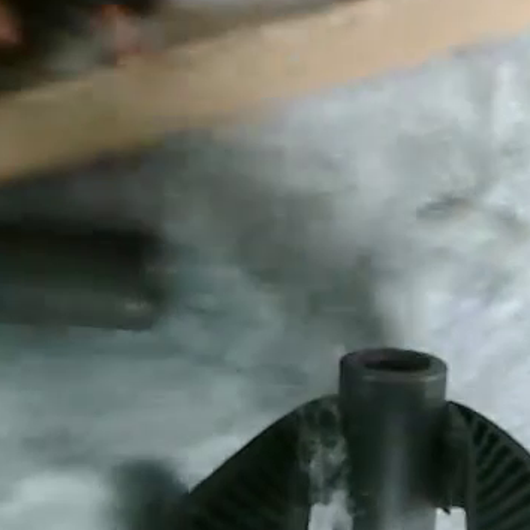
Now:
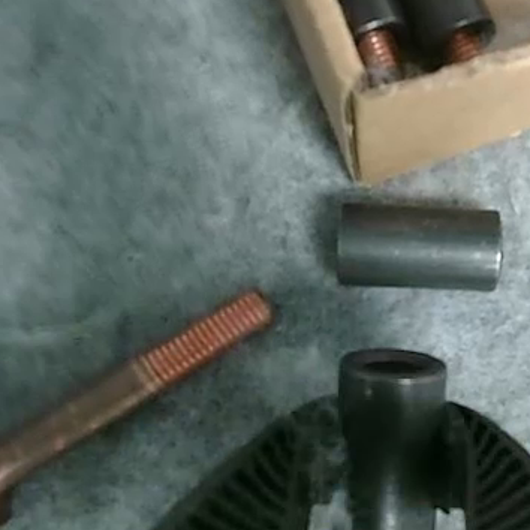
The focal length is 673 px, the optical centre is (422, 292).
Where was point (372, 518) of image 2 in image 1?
moved
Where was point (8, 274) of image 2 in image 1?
out of view
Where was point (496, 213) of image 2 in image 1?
[146, 237]
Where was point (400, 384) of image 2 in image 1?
moved
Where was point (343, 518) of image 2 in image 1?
moved
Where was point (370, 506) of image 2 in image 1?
moved
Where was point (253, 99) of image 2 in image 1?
out of view
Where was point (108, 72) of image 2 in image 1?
out of view
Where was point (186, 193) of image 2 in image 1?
out of view
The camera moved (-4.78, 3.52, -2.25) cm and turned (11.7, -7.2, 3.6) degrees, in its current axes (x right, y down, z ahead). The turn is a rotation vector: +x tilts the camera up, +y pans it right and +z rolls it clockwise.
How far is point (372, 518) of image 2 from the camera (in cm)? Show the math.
Same point in image 1: it moved, so can't triangulate
Depth by eye ≈ 11.3 cm
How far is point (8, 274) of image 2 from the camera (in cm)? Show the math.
Same point in image 1: out of view, so can't triangulate
Depth by eye ≈ 14.8 cm
